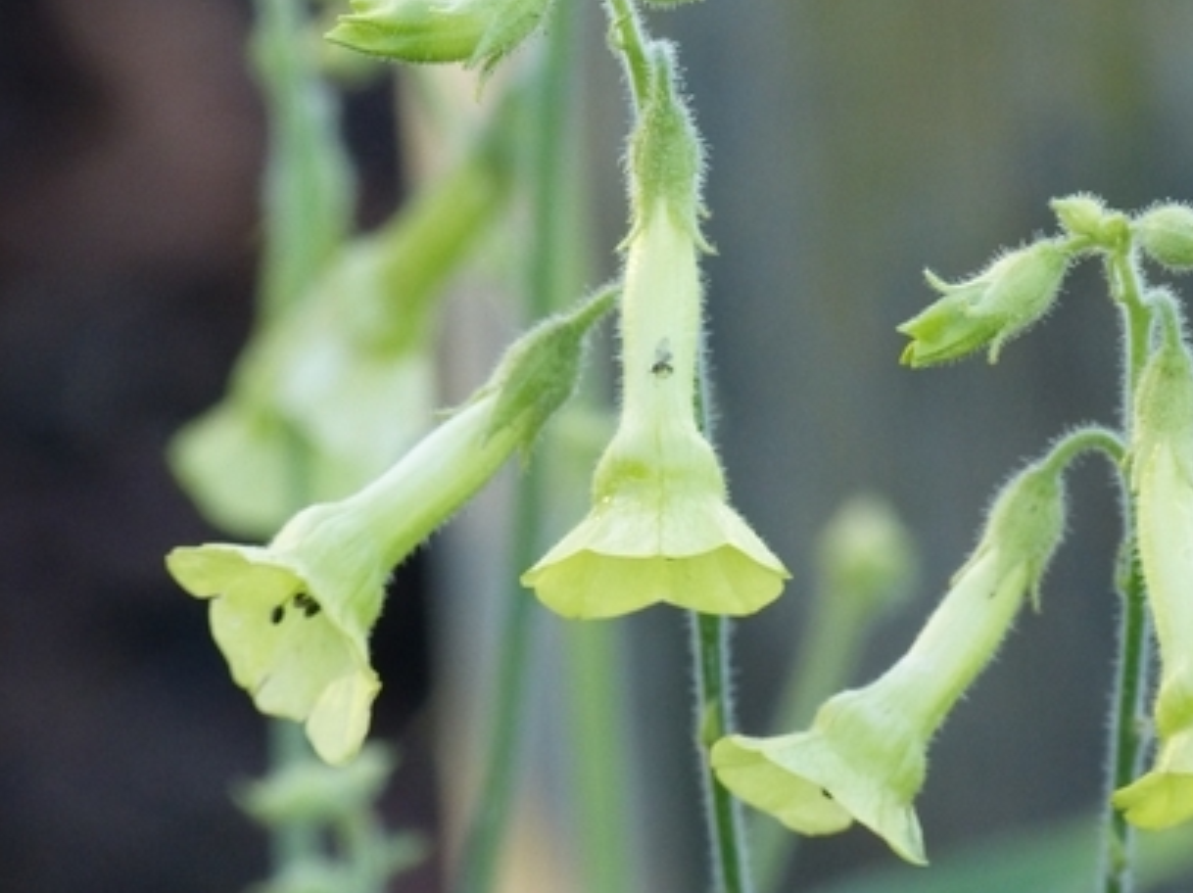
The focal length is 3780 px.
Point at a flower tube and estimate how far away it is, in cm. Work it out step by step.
Location: (659, 424)
Opposite edges: (659, 600), (665, 48)
Span in the image = √((665 - 659)² + (600 - 48)²) = 552 px
Actual span ≈ 2.8 cm
Depth = focal length · actual span / span in the image = 3780 · 2.8 / 552 = 19.2 cm
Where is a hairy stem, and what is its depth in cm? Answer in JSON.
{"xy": [1118, 776], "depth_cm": 18.6}
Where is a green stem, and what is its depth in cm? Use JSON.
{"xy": [553, 251], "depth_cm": 26.6}
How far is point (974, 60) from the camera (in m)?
0.315
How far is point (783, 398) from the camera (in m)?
0.324
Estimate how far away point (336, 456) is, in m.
0.292
